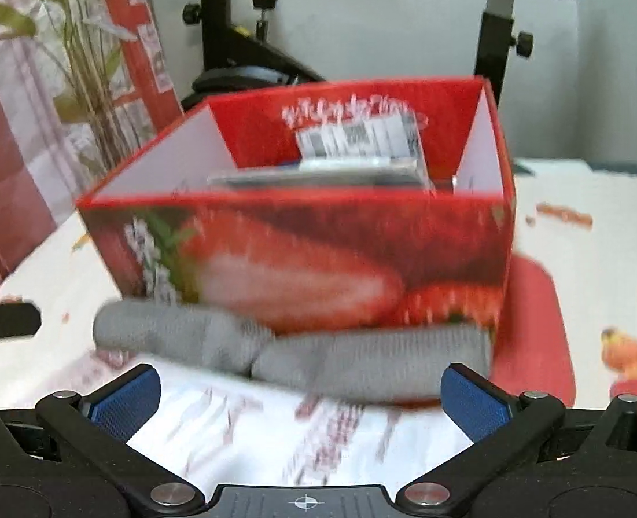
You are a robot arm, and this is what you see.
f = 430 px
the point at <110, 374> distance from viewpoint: 10.5 in
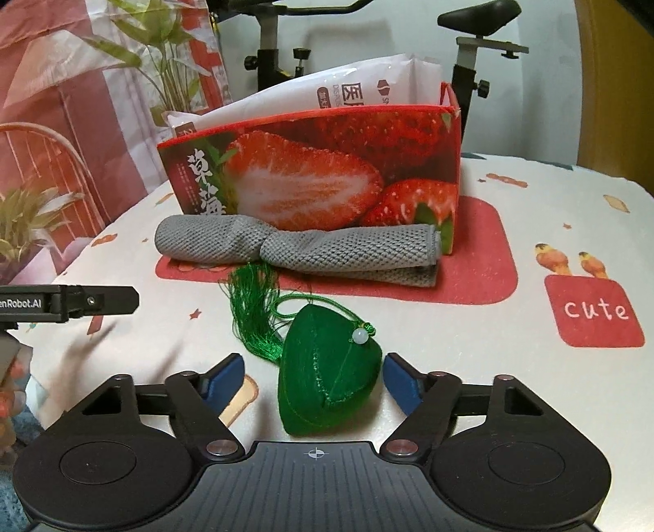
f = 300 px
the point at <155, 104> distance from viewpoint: 21.2 in
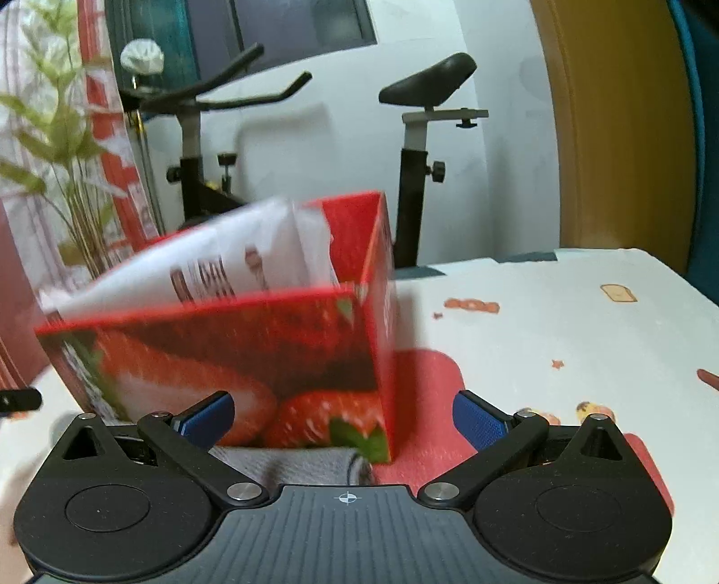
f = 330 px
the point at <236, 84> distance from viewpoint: 35.3 in
